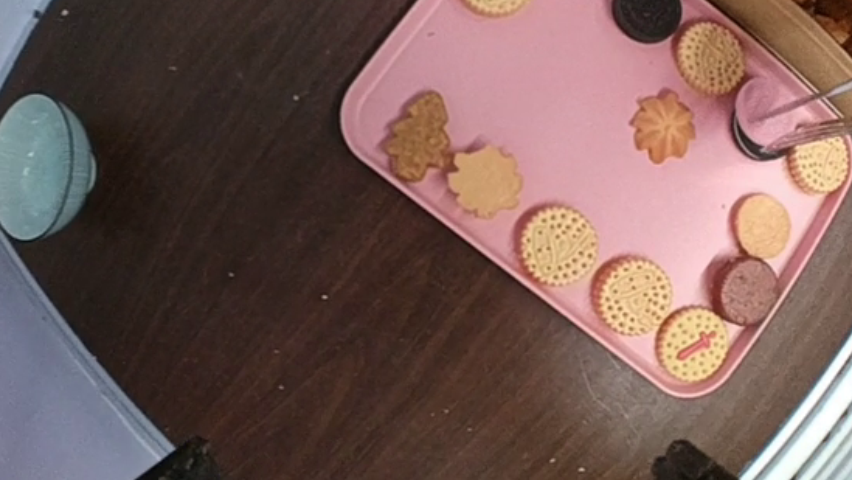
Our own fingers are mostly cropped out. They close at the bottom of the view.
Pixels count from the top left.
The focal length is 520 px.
The arm's lateral step to align the jaws with the pink tray @ (545, 83) is 67 millimetres right.
The arm's lateral step to align the jaws with the small bowl @ (41, 160) is 319 millimetres left.
Along where the gripper points, the separation between its tips and the pink tray @ (545, 83) is 259 millimetres.
